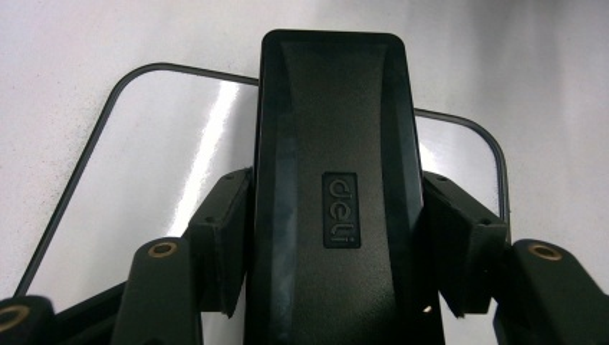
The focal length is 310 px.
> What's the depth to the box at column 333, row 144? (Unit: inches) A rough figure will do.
3 inches
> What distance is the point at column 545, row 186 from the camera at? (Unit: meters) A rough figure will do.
0.13 meters
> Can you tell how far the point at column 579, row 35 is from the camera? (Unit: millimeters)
156 millimeters
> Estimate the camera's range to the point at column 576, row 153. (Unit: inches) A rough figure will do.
5 inches
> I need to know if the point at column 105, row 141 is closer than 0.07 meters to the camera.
no
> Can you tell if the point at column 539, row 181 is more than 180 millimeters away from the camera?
no
